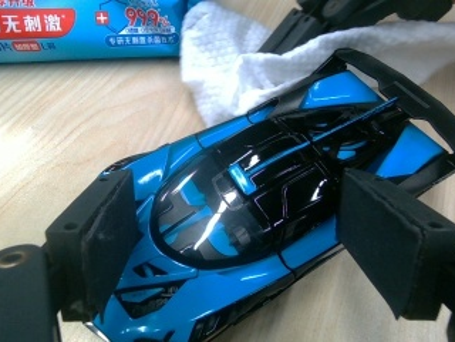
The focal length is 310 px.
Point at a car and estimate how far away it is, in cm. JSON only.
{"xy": [238, 185], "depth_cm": 10.0}
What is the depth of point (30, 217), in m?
0.13
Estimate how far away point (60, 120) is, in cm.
15.6
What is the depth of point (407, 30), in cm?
13.2
